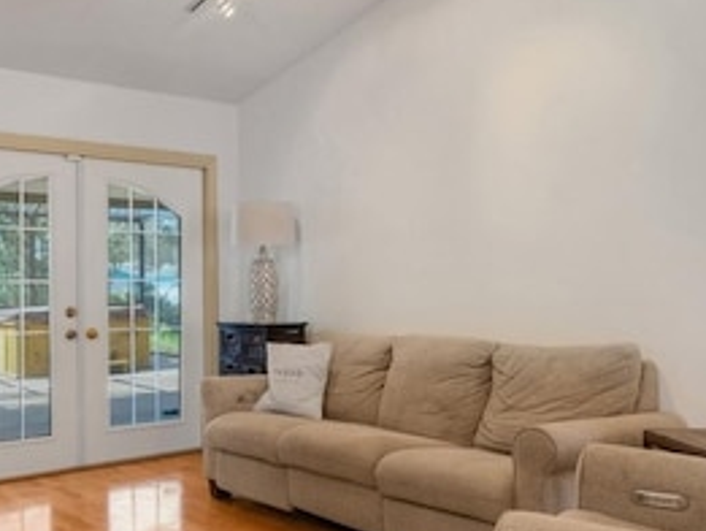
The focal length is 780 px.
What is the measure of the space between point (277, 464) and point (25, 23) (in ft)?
8.99

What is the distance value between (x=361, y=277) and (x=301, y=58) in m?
1.57

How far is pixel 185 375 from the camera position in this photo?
17.8ft

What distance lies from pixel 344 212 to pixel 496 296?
4.16 ft

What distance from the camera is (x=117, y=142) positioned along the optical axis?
5.12 metres

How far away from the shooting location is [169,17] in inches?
174

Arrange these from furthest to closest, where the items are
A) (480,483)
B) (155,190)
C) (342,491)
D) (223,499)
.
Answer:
(155,190) > (223,499) > (342,491) > (480,483)

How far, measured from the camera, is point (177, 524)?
12.5ft

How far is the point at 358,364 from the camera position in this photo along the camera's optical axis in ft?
14.2

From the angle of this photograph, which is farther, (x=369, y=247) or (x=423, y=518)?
(x=369, y=247)

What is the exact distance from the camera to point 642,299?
140 inches

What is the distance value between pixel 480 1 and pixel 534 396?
6.71 feet

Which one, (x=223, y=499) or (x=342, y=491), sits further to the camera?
(x=223, y=499)

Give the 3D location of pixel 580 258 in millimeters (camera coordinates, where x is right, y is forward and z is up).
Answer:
(1031, 3761, 27)

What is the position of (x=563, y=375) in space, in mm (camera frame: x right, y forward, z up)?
(896, 3508, -479)

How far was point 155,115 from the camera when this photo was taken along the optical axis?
5.34 m

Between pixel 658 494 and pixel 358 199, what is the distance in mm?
2823

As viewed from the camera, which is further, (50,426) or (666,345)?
(50,426)

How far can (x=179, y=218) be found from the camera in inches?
215

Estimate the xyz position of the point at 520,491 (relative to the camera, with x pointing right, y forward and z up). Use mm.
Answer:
(596, 2924, -826)

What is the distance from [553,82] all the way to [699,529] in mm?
2228

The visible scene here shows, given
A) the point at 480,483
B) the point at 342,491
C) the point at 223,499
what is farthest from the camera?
the point at 223,499

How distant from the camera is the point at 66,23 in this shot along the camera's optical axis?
4260 millimetres
